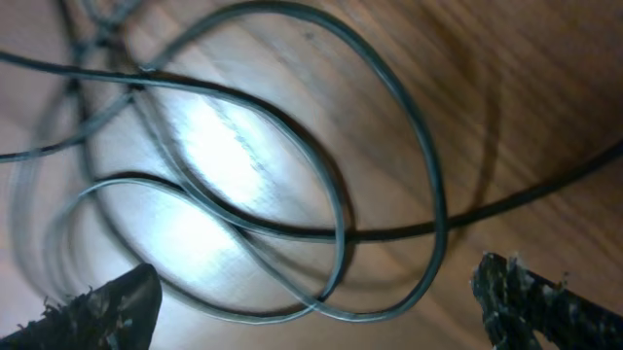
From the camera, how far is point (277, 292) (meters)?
approx. 0.179 m

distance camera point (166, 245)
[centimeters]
approx. 18.4 cm

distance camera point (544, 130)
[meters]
approx. 0.122 m

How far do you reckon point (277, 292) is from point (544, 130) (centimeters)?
approx. 14.9 cm

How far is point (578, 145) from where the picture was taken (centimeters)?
approx. 12.1 cm

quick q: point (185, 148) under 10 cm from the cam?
no

